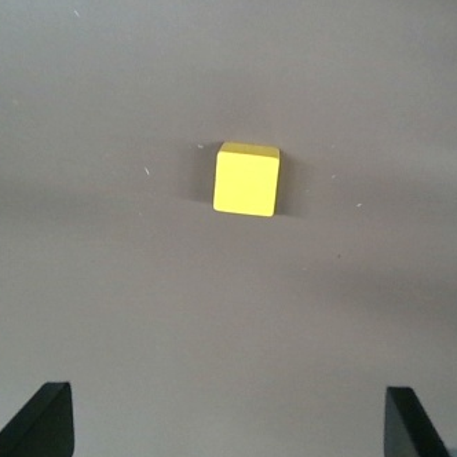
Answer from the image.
how far from the yellow block are the gripper tips right now
Measure in metres. No need to be exact. Number only.
Answer:
0.27
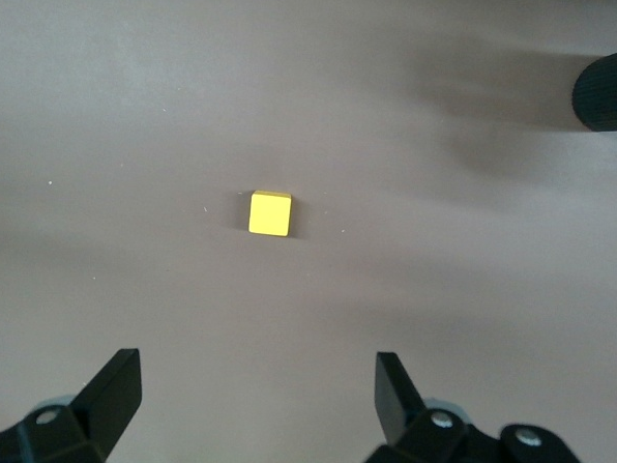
how far from the yellow block are the gripper tips right now
Measure in metres. No need to be exact. Number only.
Answer:
0.35
